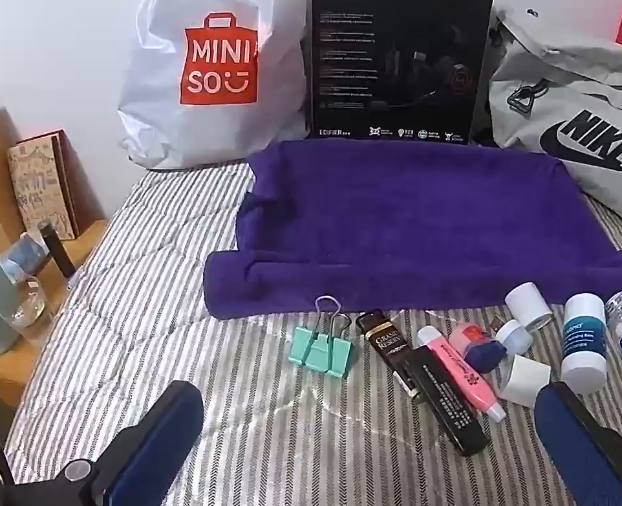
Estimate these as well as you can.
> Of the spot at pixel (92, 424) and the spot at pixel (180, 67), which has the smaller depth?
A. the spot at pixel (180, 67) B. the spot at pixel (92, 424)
B. the spot at pixel (92, 424)
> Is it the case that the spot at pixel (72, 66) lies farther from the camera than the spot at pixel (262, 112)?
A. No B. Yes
B. Yes
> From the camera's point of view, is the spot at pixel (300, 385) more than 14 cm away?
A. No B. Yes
B. Yes
